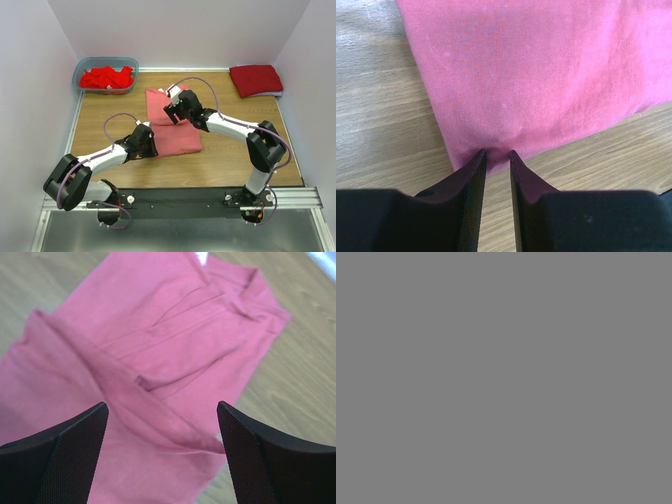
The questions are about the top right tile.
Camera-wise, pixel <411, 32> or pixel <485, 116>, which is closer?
pixel <411, 32>
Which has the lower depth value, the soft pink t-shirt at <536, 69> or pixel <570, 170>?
soft pink t-shirt at <536, 69>
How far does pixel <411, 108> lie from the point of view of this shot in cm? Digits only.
12.4
